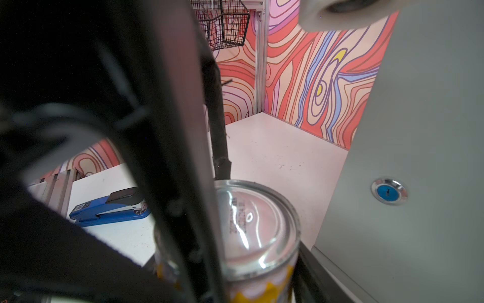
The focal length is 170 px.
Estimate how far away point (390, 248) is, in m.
0.18
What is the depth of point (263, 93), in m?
0.78
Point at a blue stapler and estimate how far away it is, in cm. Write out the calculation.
Position in the image: (121, 206)
Endpoints: (106, 196), (111, 222)
Apparent span = √((111 - 106)² + (222 - 196)²) = 26 px
Actual span ≈ 5.6 cm
Depth = focal length · actual span / apparent span = 170 · 5.6 / 26 = 36.6 cm
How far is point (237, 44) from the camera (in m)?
0.52
